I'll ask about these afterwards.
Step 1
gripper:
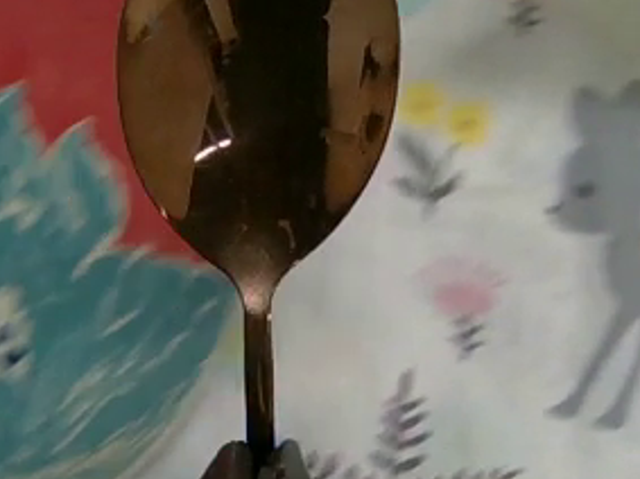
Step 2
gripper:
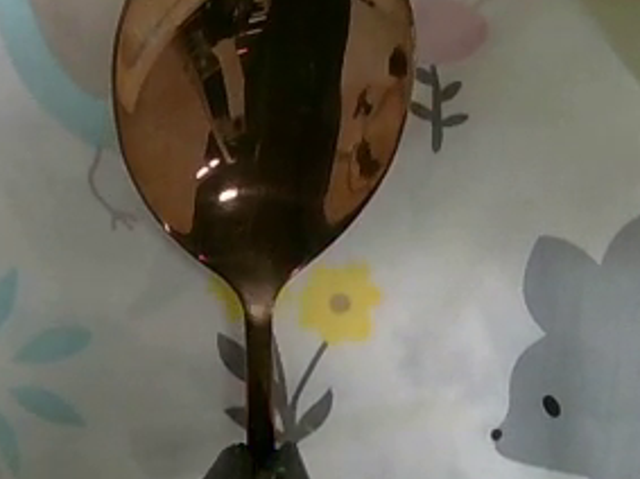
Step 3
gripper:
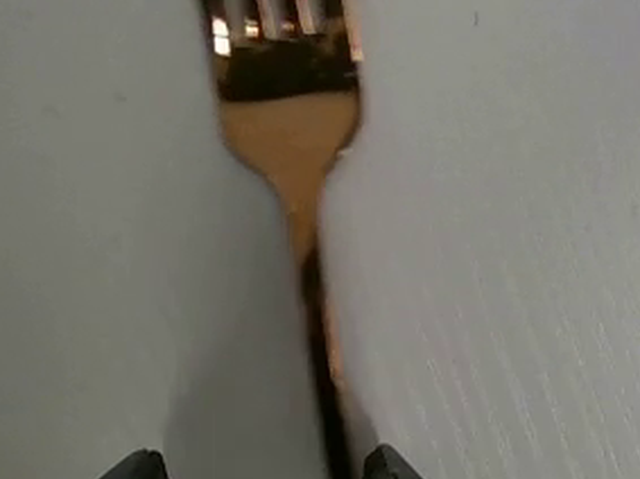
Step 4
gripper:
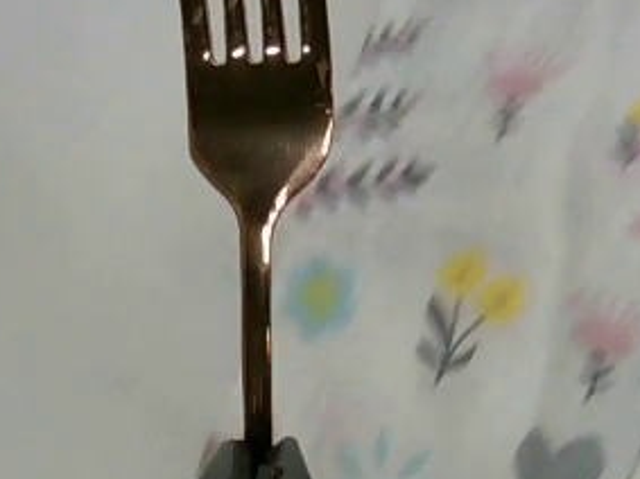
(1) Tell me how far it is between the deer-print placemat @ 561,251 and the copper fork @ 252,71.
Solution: 14.3cm
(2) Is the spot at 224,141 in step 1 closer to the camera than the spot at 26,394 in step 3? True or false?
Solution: true
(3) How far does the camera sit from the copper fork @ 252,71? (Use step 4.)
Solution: 14.8cm
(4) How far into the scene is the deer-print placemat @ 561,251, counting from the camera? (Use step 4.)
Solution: 26.2cm
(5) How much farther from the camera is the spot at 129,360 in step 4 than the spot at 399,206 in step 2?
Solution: 17.2cm
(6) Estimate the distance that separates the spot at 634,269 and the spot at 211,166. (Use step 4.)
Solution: 15.2cm
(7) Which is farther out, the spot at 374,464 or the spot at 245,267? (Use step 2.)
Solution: the spot at 374,464
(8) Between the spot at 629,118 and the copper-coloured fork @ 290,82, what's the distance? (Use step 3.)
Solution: 5.3cm
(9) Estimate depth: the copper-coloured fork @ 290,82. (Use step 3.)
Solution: 14.6cm
